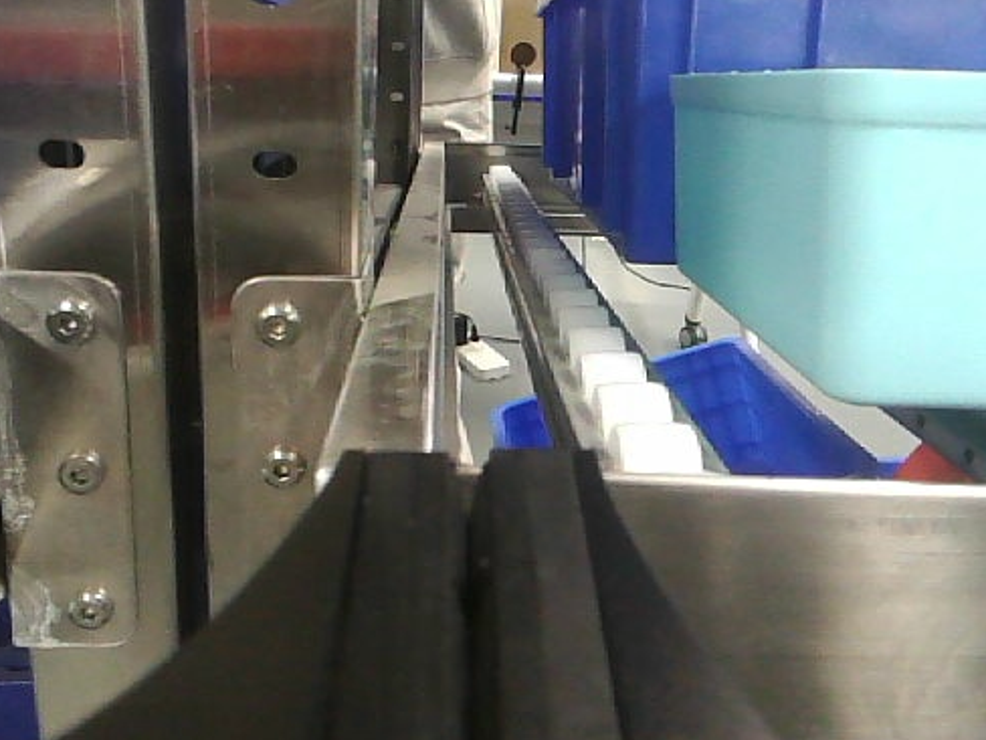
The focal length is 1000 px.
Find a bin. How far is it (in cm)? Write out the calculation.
Position in the image: (898, 233)
Edges: (895, 71), (895, 405)
Apparent size = 405 - 71 = 334 px
True size ≈ 10.7 cm
Distance = focal length × true size / apparent size = 1000 × 10.7 / 334 = 32.0 cm
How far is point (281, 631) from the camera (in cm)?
7.8
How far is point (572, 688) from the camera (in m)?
0.073
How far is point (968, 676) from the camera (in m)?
0.209
